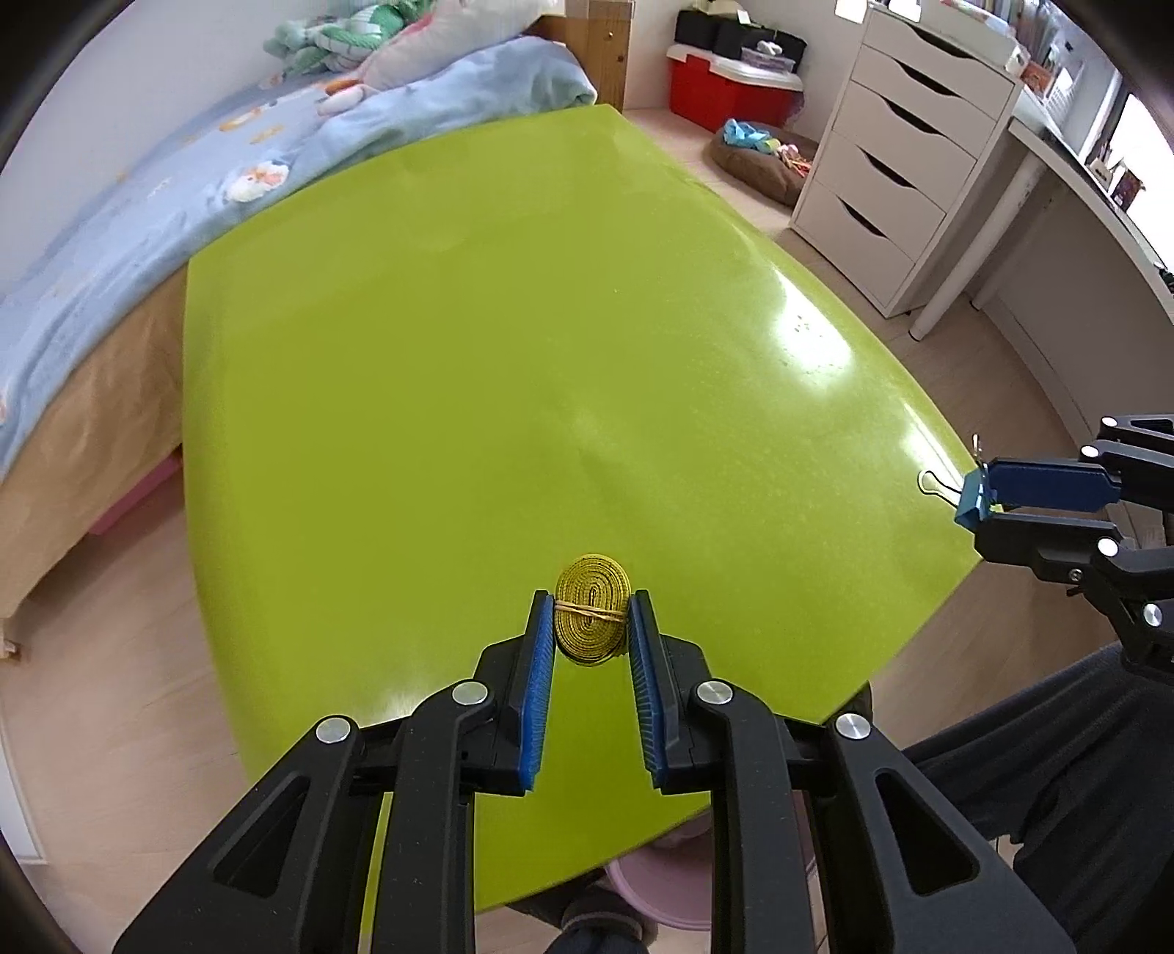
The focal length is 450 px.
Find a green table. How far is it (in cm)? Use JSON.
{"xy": [513, 351], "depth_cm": 22.9}
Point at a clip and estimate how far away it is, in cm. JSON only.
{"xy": [972, 497], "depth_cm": 10.9}
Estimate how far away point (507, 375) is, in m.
0.223
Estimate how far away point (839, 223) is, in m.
0.790
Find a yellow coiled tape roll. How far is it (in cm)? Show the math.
Position in the image: (591, 621)
Edge pixels: (592, 554), (592, 667)
Size in the image = 667 - 554 = 113 px
True size ≈ 3.0 cm
Depth = focal length * true size / size in the image = 450 * 3.0 / 113 = 11.9 cm
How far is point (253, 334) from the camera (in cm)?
23.3
